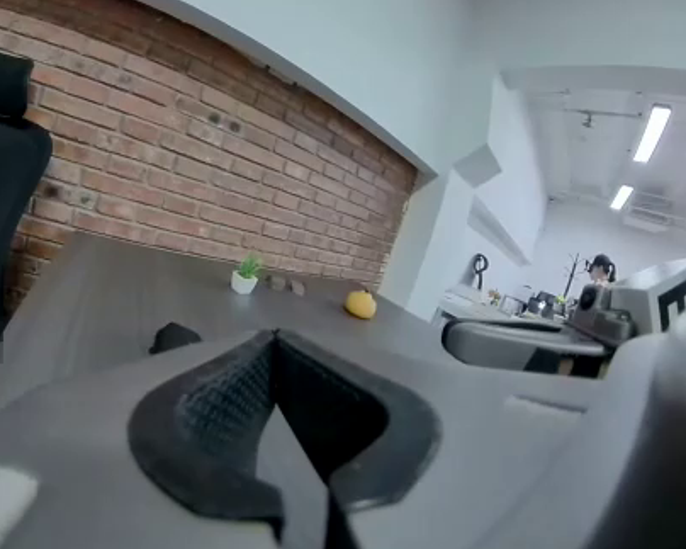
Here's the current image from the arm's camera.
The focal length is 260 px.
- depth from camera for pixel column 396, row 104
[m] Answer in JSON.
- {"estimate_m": 0.934}
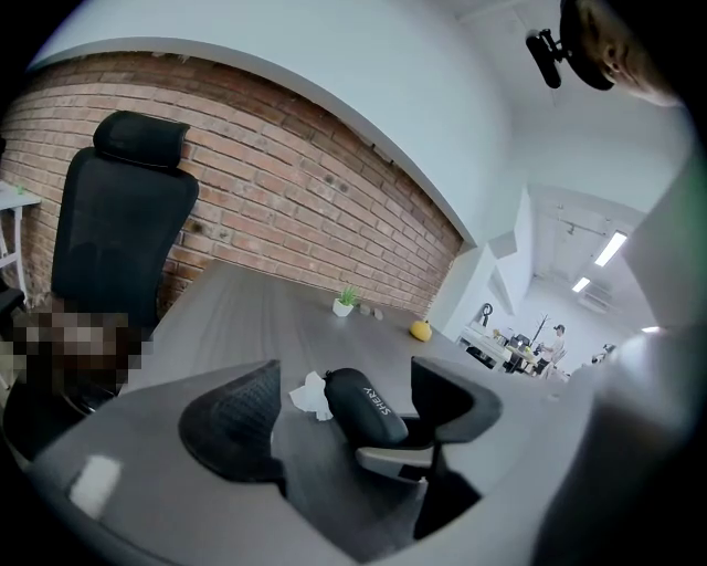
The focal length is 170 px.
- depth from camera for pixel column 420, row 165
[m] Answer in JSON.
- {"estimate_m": 0.607}
